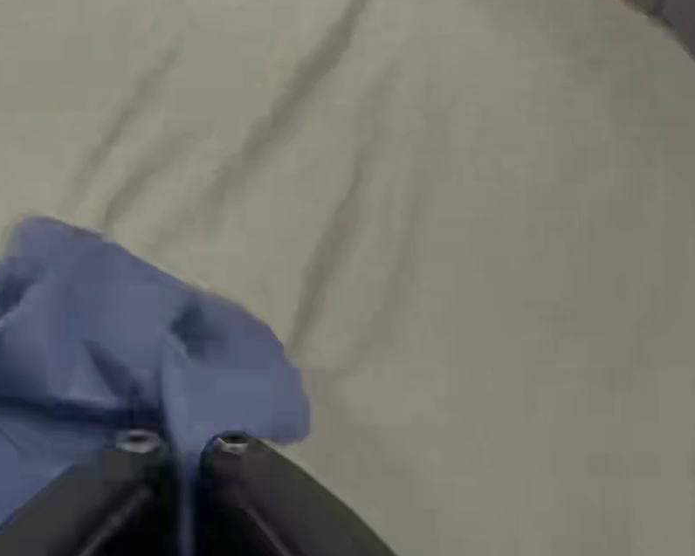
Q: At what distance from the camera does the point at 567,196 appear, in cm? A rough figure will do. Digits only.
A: 34
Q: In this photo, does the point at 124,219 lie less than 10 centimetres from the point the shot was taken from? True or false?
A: False
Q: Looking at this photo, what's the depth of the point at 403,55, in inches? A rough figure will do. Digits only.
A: 16
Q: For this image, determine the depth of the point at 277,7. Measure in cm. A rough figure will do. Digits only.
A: 42
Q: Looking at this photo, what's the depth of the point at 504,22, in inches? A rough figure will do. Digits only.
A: 20
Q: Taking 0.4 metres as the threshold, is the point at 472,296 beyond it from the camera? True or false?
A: False
